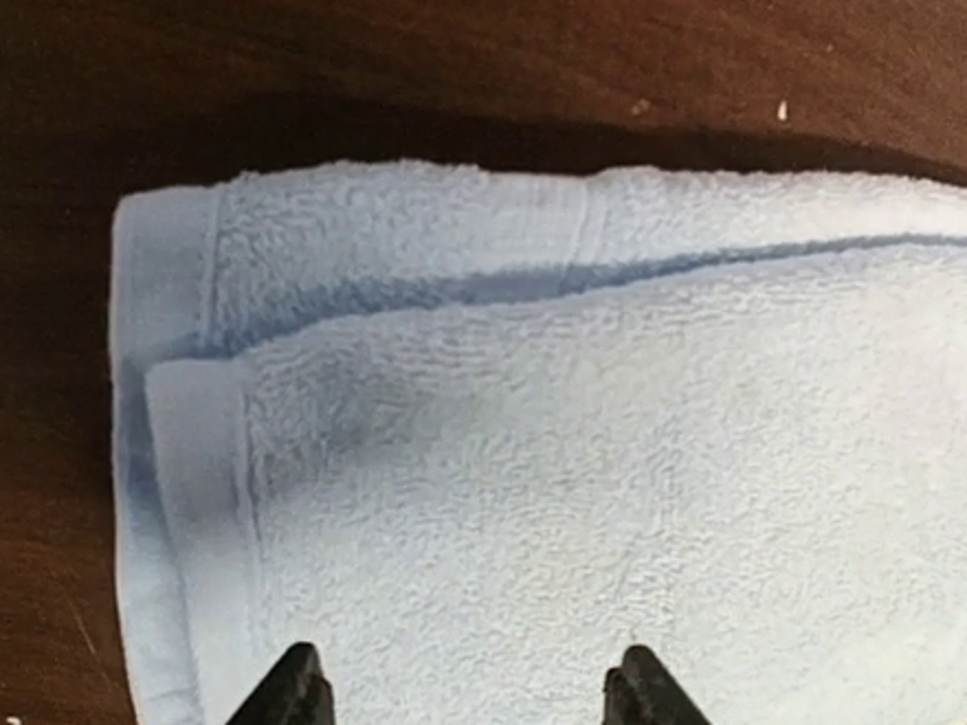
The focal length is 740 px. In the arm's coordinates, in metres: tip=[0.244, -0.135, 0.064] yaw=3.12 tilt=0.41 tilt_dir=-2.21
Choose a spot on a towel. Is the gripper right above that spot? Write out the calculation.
Towel: pixel (464, 429)
Where the gripper would land: (410, 549)
Error right in the picture ≈ 0.009 m
Error up in the picture ≈ 0.024 m
Picture right, in the arm's axes = (cos(yaw), sin(yaw)) = (cos(3.12), sin(3.12)) = (-1.000, 0.022)
Picture up, in the arm's axes = (-sin(yaw), cos(yaw)) = (-0.022, -1.000)
Move = error right * picture right + error up * picture up = 0.009 * (-1.000, 0.022) + 0.024 * (-0.022, -1.000) = (-0.010, -0.024) m
Goal = tip + move = (0.244, -0.135) + (-0.010, -0.024) = (0.234, -0.159) m
Distance to move = sqrt((-0.010)^2 + (-0.024)^2) = 0.026 m
Lined up (within 0.02 m)? 0.026 >= 0.02, so no
